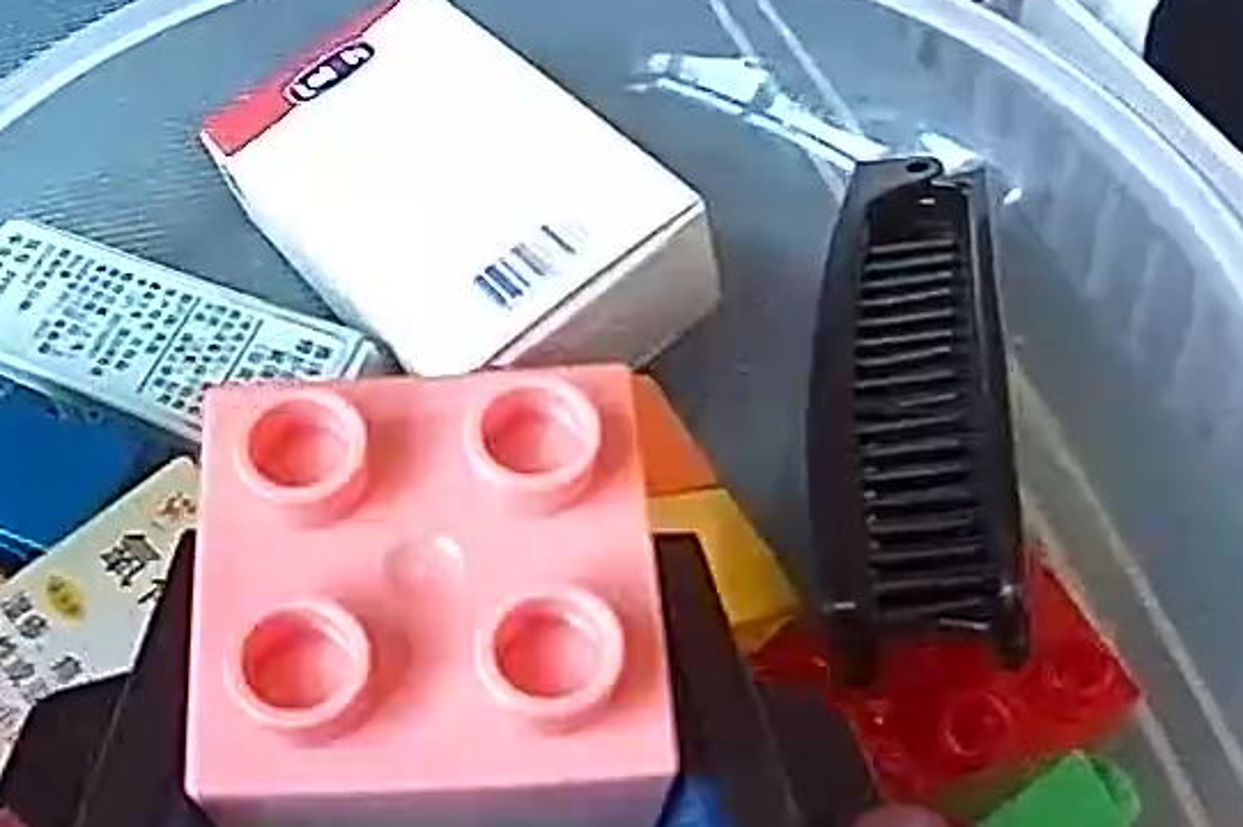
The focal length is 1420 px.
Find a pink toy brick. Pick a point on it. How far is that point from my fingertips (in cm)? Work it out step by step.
Where the fingertips would meet: pixel (443, 605), depth ≈ 12.9 cm
Pink toy brick: pixel (428, 609), depth ≈ 9.0 cm
Ahead = object depth − fingertip depth = 9.0 − 12.9 = -3.9 cm
Right of the fingertips ≈ -0.1 cm
Down from the fingertips ≈ -1.1 cm
Distance = √(ahead² + right² + down²) = √((-3.9)² + (-0.1)² + (-1.1)²) = 4.1 cm
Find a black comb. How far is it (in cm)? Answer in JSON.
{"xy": [913, 485], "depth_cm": 16.1}
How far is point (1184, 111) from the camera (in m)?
0.432
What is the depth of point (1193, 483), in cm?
18.4
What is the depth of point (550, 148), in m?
0.209
